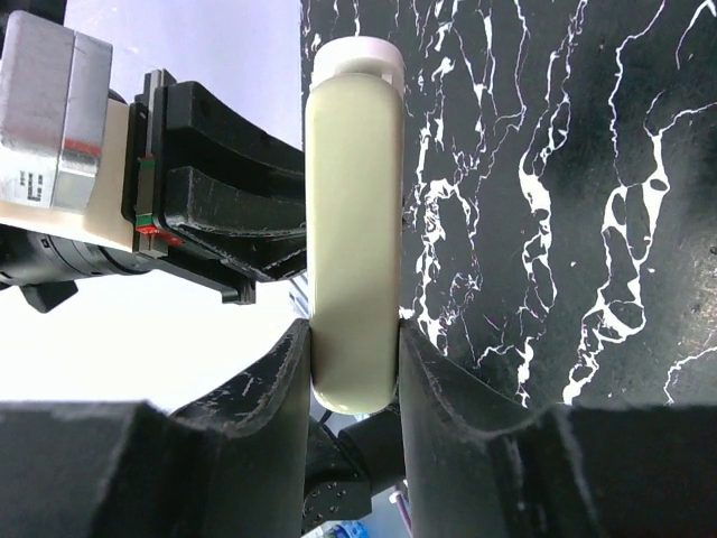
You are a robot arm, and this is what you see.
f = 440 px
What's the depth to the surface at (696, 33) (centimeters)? Its depth is about 16.2 cm.
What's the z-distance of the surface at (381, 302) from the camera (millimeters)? Around 130 mm.
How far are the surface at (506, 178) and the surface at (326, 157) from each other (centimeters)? Best guess: 16.5 cm.
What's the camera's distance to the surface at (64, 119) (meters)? About 0.111 m from the camera.
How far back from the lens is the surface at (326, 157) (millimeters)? Depth: 121 mm.
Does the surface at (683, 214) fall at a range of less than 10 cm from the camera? No.
